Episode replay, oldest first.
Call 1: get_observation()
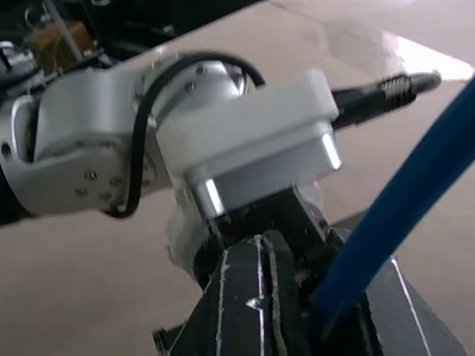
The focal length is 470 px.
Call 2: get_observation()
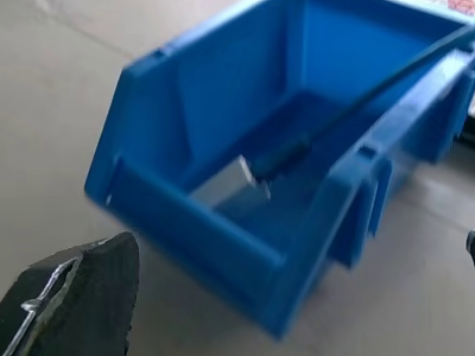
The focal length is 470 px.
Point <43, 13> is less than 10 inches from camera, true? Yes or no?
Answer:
No
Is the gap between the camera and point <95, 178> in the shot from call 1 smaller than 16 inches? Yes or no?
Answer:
Yes
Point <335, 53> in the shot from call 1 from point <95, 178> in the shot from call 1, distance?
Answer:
11.2 inches
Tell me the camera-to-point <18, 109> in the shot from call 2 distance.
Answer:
13.1 inches
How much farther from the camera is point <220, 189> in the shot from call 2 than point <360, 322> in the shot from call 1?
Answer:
6.2 inches
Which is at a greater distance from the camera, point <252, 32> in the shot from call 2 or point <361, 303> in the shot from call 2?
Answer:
Point <252, 32> in the shot from call 2
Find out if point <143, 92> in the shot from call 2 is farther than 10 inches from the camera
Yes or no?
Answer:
No
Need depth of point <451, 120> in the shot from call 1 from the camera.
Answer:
2.0 inches
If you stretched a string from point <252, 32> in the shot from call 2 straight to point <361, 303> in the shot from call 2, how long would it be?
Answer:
6.1 inches
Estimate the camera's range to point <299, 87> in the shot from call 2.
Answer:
12.3 inches
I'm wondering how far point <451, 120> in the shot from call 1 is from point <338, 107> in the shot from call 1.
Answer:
3.6 inches
